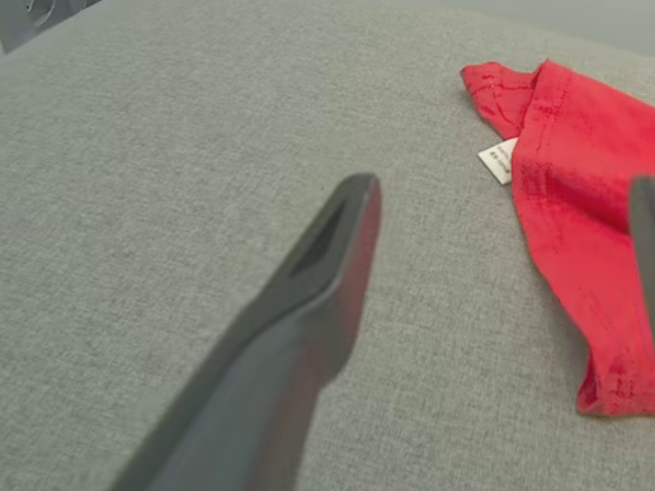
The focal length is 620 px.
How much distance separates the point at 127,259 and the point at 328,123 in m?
0.114

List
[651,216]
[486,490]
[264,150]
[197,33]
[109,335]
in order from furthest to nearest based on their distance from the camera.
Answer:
[197,33] > [264,150] > [109,335] > [486,490] > [651,216]

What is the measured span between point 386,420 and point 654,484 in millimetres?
91

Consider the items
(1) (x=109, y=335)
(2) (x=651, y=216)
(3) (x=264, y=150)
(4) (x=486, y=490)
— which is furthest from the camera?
(3) (x=264, y=150)

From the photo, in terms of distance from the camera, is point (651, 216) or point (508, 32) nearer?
point (651, 216)

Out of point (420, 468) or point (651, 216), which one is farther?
point (420, 468)

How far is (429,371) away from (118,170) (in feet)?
0.552

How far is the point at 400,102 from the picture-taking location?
33.6 centimetres

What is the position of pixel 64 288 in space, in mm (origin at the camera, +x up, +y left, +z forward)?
(-14, 94, 261)

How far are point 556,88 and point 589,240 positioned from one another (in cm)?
9.6

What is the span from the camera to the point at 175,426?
73mm

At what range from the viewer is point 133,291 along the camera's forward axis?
10.20 inches

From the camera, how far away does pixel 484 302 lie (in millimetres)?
245

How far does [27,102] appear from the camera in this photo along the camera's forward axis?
34.3 cm

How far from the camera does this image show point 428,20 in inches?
16.02

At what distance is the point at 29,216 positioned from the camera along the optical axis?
28.7 centimetres

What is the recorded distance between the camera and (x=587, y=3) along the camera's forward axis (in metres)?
0.655

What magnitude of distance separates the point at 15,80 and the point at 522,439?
1.010 feet

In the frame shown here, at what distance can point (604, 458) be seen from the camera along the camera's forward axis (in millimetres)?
202

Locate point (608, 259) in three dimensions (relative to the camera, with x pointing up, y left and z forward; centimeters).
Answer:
(-0.8, -11.8, 24.7)

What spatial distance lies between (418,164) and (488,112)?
0.186ft

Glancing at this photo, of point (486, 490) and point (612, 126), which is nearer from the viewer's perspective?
point (486, 490)

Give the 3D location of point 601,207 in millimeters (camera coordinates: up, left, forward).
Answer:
(15, -121, 260)
